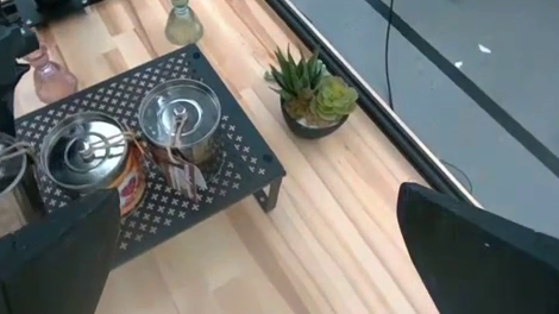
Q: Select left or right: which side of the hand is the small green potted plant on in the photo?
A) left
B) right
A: B) right
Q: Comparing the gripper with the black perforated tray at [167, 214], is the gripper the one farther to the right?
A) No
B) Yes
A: B) Yes
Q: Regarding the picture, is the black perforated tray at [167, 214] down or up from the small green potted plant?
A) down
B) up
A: A) down
